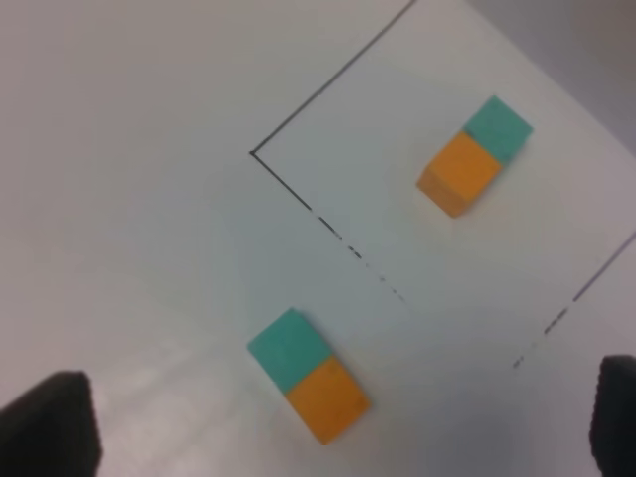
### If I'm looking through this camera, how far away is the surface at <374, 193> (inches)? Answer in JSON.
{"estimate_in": 18.2}

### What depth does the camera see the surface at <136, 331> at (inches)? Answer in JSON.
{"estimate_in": 16.5}

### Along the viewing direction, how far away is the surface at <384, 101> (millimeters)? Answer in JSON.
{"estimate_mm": 484}

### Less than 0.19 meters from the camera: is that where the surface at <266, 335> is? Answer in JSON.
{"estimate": false}

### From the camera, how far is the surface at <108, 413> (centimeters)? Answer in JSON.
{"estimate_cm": 40.4}

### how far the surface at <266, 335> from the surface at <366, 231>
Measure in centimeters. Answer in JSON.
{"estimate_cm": 11.8}

